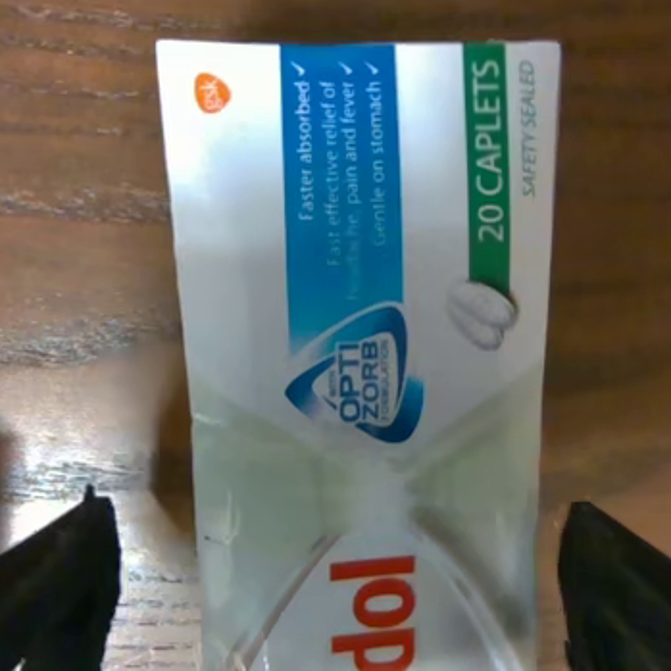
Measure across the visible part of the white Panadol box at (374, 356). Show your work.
Physical size ≈ 4.5 cm
Edges: (187, 356), (543, 356)
Size in the image = 543 - 187 = 356 px
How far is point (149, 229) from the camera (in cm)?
10.5
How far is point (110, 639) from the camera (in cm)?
11.4
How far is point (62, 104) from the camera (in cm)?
10.1
